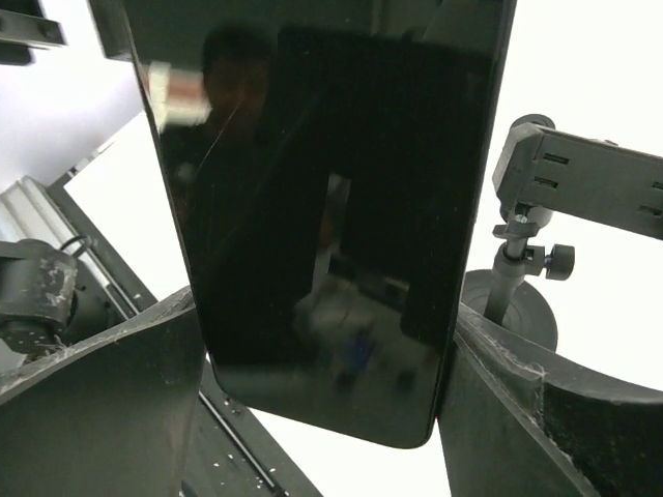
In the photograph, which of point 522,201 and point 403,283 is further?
point 522,201

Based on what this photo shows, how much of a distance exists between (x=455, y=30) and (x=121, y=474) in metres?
0.101

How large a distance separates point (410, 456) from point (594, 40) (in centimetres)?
51.5

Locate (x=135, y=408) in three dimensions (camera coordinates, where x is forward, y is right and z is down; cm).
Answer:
(8.9, -4.0, 3.2)

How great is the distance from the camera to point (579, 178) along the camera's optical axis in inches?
6.36

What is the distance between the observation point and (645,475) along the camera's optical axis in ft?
0.181

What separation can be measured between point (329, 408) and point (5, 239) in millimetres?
633

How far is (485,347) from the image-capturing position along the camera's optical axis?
9.9cm

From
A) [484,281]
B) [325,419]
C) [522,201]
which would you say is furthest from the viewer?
[484,281]

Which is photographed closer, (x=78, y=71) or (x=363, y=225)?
(x=363, y=225)

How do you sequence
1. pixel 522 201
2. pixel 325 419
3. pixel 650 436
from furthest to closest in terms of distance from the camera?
pixel 522 201 → pixel 325 419 → pixel 650 436

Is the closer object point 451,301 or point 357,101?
point 357,101

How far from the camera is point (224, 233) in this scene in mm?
112

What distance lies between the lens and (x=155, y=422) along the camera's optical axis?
0.101 metres

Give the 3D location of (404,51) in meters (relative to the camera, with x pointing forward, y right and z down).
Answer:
(0.078, 0.013, -0.035)

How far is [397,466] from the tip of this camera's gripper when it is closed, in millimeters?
287

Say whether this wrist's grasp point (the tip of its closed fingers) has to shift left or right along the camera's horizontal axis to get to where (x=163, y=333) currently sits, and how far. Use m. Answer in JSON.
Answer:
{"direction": "left", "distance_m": 0.035}

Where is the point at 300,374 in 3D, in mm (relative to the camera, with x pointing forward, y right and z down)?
(131, -9, 37)

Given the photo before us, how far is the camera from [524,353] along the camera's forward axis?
9.3 centimetres

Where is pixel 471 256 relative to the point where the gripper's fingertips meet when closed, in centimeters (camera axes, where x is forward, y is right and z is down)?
(29.5, 14.4, -1.0)

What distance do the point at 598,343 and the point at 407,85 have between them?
0.390 m

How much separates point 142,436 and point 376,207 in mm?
70

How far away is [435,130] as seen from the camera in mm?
85

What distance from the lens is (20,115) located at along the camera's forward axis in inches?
22.63

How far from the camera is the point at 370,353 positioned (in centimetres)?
12.1

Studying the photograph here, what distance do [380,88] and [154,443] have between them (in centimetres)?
9.1

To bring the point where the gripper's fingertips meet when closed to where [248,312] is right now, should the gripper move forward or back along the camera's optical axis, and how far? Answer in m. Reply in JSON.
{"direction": "back", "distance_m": 0.026}
